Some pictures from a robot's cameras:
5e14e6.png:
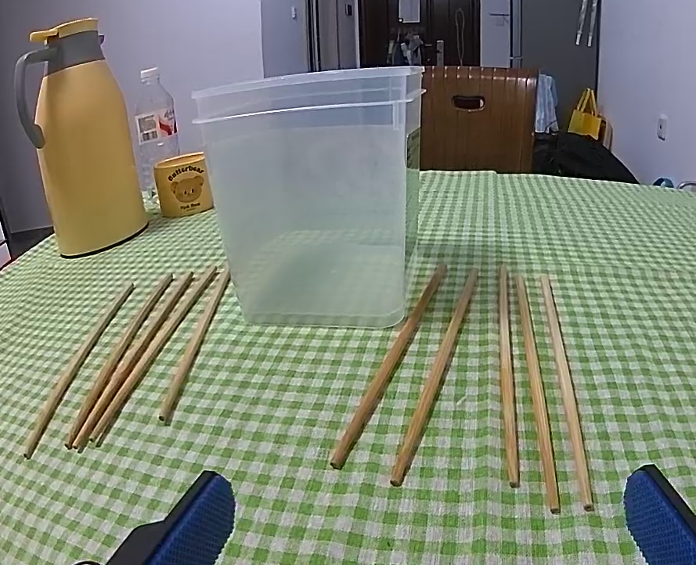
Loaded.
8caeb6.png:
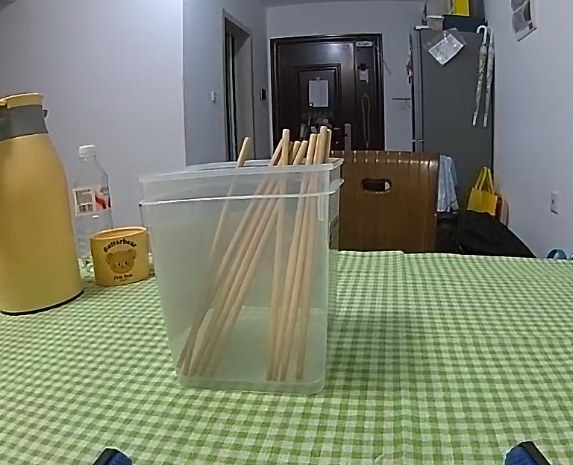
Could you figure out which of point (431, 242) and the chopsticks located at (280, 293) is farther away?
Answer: point (431, 242)
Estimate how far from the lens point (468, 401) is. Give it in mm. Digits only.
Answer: 319
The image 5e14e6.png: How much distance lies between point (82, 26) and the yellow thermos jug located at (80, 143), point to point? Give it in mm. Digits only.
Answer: 162
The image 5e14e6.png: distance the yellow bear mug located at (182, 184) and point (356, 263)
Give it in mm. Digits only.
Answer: 433
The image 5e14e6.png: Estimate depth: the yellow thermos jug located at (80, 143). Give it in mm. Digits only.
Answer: 535
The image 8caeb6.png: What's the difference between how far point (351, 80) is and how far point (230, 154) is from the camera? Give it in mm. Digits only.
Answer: 892
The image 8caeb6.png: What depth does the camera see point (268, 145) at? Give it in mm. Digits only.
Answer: 4891
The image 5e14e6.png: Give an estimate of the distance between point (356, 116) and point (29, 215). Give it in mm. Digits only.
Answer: 4436
